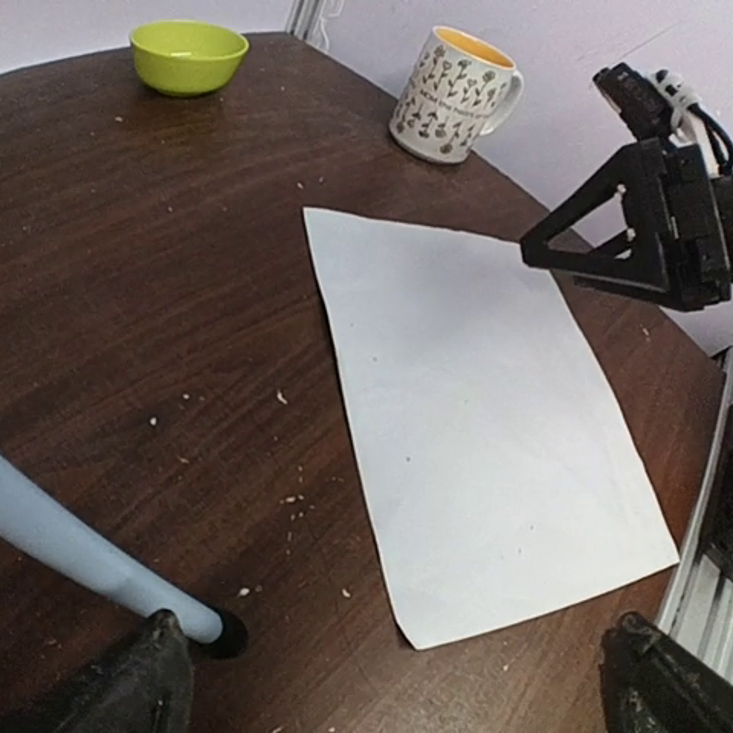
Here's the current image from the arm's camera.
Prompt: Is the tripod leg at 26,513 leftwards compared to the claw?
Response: yes

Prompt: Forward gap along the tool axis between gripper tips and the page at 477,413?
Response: Estimated 20.8 cm.

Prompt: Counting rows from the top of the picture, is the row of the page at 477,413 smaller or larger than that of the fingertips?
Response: The row number is smaller for the page at 477,413.

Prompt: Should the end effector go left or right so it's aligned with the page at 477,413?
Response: Right for the page at 477,413.

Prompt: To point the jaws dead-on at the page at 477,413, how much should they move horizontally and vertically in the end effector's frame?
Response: The gripper should go 4.8 cm right and 5.5 cm down.

